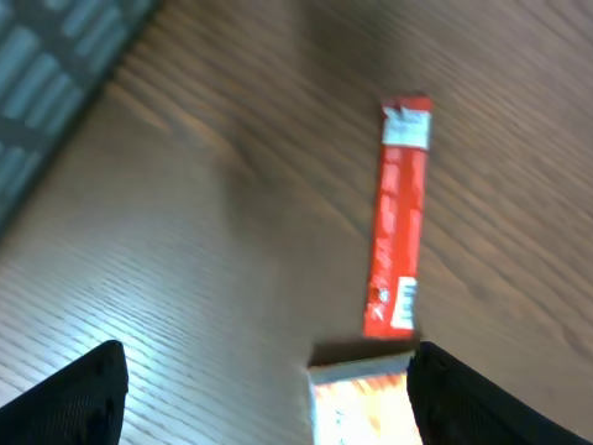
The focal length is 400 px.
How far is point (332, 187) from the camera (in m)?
0.26
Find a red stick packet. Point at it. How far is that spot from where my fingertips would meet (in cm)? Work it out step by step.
Where the fingertips would meet: at (260, 364), depth ≈ 9.5 cm
Red stick packet: at (408, 109), depth ≈ 26.0 cm
Ahead = object depth - fingertip depth = 26.0 - 9.5 = 16.5 cm
Right of the fingertips ≈ 9.4 cm
Down from the fingertips ≈ -10.7 cm
Distance = √(ahead² + right² + down²) = √(16.5² + 9.4² + (-10.7)²) = 21.8 cm
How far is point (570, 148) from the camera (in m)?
0.28
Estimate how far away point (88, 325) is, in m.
0.24
